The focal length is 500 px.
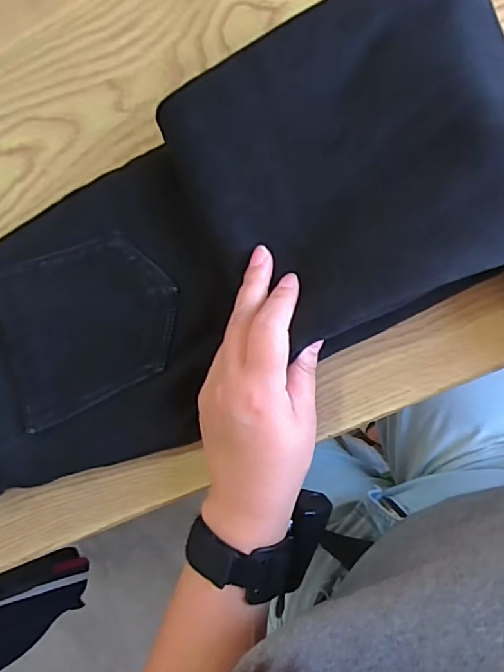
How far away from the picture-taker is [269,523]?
281 millimetres

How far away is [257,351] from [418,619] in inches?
6.04

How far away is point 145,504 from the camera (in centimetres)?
35.7

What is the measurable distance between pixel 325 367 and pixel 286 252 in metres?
0.082

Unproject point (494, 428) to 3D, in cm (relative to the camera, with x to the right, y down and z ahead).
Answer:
(24.7, 9.7, 46.1)

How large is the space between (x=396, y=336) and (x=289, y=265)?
0.088 metres

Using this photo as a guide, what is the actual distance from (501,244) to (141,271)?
22.2 centimetres

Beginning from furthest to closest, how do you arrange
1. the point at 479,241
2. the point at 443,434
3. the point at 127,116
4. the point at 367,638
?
the point at 443,434 → the point at 127,116 → the point at 479,241 → the point at 367,638

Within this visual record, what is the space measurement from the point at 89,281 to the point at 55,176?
106 mm

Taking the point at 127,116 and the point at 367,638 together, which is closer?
the point at 367,638

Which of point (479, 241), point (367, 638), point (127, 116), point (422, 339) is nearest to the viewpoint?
point (367, 638)

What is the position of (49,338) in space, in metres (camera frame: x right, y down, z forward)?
(-0.124, 0.008, 0.347)

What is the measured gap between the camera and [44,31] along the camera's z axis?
17.04 inches

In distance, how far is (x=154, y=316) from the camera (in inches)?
13.61

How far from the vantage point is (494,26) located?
0.964ft

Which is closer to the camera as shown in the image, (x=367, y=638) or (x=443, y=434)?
(x=367, y=638)

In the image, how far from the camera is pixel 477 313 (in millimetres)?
310

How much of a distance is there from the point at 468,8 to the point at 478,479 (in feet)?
1.159

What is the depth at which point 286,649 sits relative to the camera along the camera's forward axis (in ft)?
0.673

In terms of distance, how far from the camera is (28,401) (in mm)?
341

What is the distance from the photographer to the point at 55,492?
0.371 metres

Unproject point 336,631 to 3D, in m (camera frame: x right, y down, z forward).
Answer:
(0.038, 0.134, 0.202)

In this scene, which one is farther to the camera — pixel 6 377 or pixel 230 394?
pixel 6 377
